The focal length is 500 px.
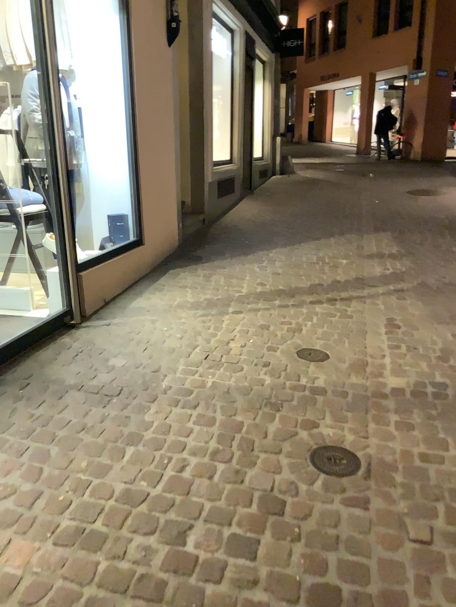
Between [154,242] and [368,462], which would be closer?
[368,462]

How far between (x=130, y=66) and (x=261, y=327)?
8.02 feet

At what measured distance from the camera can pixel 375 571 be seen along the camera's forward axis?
155 cm

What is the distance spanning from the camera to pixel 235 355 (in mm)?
2928

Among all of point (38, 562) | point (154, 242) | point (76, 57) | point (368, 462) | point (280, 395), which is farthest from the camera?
point (154, 242)

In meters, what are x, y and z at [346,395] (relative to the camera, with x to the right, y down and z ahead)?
(0.60, 0.50, 2.52)

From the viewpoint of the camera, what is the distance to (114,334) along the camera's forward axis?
3189 millimetres

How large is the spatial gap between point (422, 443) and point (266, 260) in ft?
9.67

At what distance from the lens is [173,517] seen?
68.5 inches

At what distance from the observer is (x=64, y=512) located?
1743mm

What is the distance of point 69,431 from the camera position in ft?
7.12

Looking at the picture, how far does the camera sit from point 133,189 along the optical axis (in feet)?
14.2

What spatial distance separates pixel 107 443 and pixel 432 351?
1944 millimetres

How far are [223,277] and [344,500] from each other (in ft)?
9.04

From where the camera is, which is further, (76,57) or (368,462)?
(76,57)

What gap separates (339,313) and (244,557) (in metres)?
2.21

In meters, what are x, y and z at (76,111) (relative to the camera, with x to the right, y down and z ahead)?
(-1.30, -1.60, 4.31)

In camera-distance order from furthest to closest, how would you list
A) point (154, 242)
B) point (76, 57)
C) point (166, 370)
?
point (154, 242), point (76, 57), point (166, 370)

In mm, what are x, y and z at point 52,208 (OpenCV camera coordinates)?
(-1121, -566, 3219)

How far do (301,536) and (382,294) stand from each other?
2.57m

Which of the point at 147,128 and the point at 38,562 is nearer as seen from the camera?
the point at 38,562

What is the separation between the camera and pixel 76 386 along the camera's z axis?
2.52 metres

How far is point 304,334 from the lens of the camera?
3219 millimetres
